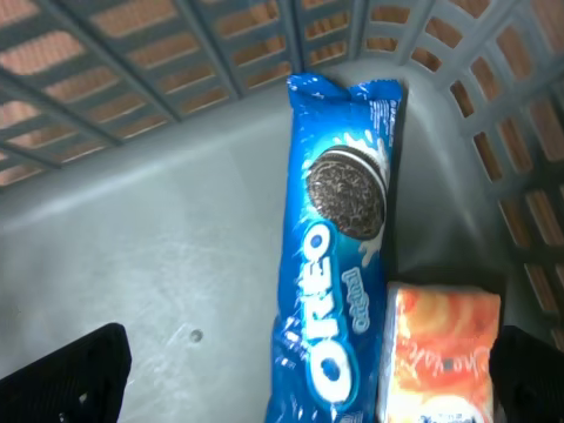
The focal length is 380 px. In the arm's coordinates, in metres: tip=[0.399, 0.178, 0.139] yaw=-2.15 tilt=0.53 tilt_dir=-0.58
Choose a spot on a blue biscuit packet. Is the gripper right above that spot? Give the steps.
Blue biscuit packet: at (326, 342)
Spot straight below the gripper: (305, 294)
Offset right in the picture ≈ 0.010 m
Offset up in the picture ≈ -0.023 m
Picture right, in the arm's axes = (cos(yaw), sin(yaw)) = (cos(-2.15), sin(-2.15)) = (-0.547, -0.837)
Picture up, in the arm's axes = (-sin(yaw), cos(yaw)) = (0.837, -0.547)
Move = offset right × picture right + offset up × picture up = 0.010 × (-0.547, -0.837) + (-0.023) × (0.837, -0.547) = (-0.025, 0.004) m
Target = tip + move = (0.399, 0.178) + (-0.025, 0.004) = (0.374, 0.182) m
Distance to move = √((-0.025)² + 0.004²) = 0.025 m
Lined up (within 0.02 m)? 0.025 ≥ 0.02, so no
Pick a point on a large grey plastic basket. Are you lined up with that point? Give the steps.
Large grey plastic basket: at (128, 236)
Spot straight below the gripper: (305, 294)
Offset right in the picture ≈ -0.103 m
Offset up in the picture ≈ 0.028 m
Picture right, in the arm's axes = (cos(yaw), sin(yaw)) = (cos(-2.15), sin(-2.15)) = (-0.547, -0.837)
Picture up, in the arm's axes = (-sin(yaw), cos(yaw)) = (0.837, -0.547)
Move = offset right × picture right + offset up × picture up = -0.103 × (-0.547, -0.837) + 0.028 × (0.837, -0.547) = (0.080, 0.071) m
Target = tip + move = (0.399, 0.178) + (0.080, 0.071) = (0.479, 0.249) m
Distance to move = √(0.080² + 0.071²) = 0.107 m
Lined up (within 0.02 m)? 0.107 ≥ 0.02, so no
